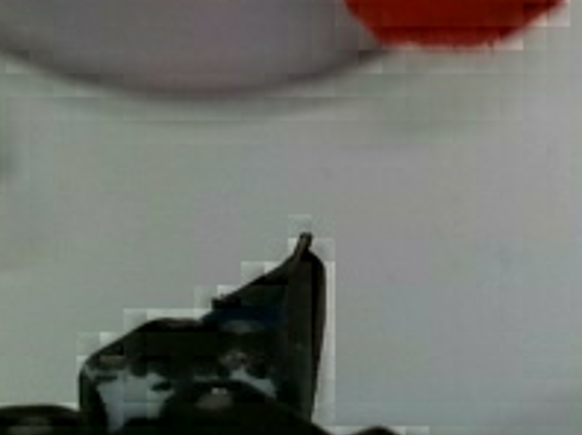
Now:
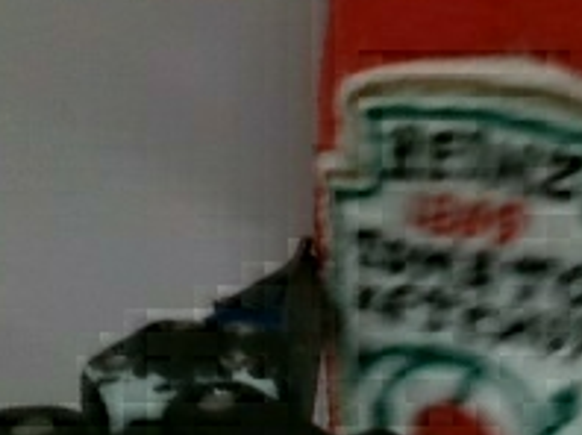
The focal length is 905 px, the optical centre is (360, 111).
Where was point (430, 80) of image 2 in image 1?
out of view
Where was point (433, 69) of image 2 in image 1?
out of view
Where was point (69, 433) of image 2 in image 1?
on the gripper
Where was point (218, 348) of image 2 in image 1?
on the gripper
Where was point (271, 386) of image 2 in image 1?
on the gripper
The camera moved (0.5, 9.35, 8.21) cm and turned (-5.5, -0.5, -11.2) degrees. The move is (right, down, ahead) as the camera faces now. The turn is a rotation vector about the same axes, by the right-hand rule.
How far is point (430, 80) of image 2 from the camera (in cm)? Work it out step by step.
Match in image 1: out of view, so can't triangulate
Depth ≈ 15.2 cm
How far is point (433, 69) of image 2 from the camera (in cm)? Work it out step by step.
Match in image 1: out of view, so can't triangulate
Depth ≈ 15.2 cm
